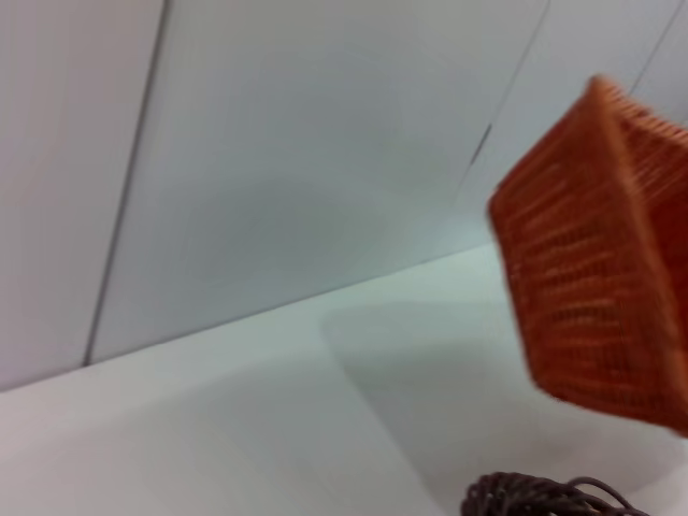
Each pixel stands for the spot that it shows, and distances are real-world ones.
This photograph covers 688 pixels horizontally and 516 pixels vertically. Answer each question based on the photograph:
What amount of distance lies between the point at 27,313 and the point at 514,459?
34.4cm

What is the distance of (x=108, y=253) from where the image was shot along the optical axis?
368 millimetres

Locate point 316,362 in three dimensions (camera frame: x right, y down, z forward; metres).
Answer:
(-0.015, 0.078, 0.501)

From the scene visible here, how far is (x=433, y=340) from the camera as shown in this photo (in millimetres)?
589

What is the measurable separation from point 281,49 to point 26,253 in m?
0.17

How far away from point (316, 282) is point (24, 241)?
0.900 feet

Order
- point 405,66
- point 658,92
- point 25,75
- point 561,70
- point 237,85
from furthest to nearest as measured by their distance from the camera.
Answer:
point 658,92 > point 561,70 > point 405,66 > point 237,85 > point 25,75

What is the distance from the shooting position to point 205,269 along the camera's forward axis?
1.438ft

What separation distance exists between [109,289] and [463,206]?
1.378 feet

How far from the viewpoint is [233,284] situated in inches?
18.61

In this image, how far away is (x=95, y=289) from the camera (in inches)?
14.87

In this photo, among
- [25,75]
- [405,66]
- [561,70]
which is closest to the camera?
[25,75]

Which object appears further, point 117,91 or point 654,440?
point 654,440

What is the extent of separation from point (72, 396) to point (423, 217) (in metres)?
0.37

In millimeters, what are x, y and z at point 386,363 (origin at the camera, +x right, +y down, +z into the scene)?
(40, 84, 532)

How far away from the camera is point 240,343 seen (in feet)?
1.60

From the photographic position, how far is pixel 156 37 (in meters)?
0.31

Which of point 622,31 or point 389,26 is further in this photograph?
point 622,31

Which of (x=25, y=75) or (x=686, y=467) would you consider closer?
(x=25, y=75)

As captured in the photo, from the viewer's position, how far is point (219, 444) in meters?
0.40

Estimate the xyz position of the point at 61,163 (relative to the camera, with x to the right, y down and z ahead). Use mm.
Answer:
(-131, -46, 315)

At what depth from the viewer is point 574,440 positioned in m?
0.53

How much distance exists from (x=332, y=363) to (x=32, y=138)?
0.28 meters
